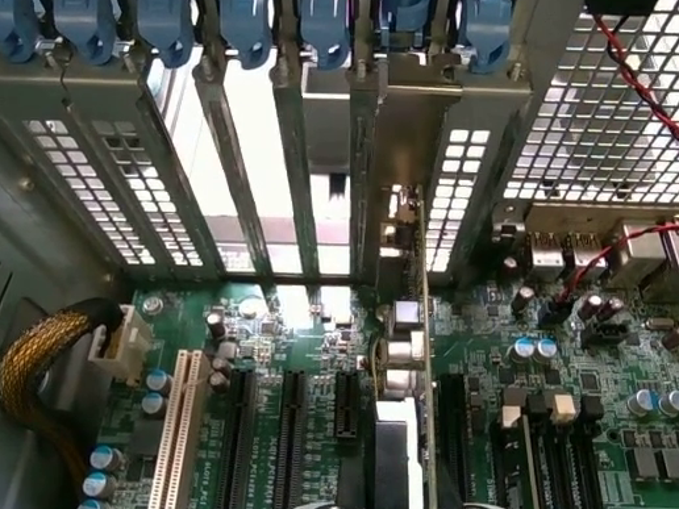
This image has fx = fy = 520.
[request] Is the spot at pixel (402, 358) farther from the camera than the spot at pixel (167, 495)? Yes or no?
[reply] No.
[request] I need to know if the spot at pixel (541, 128) is closer than 9cm to the camera. Yes or no?
[reply] No.
[request] Is the distance from the camera to the spot at pixel (330, 190) smaller than the distance from the camera to the spot at pixel (646, 341)? Yes or no?
[reply] Yes.
[request] Judge whether the spot at pixel (532, 74) lies more than 6.7cm away from the camera. Yes or no?
[reply] Yes.
[request] Let me know the depth of the spot at pixel (482, 445). Answer in a sentence.
[reply] The z-distance from the camera to the spot at pixel (482, 445) is 19.1cm.
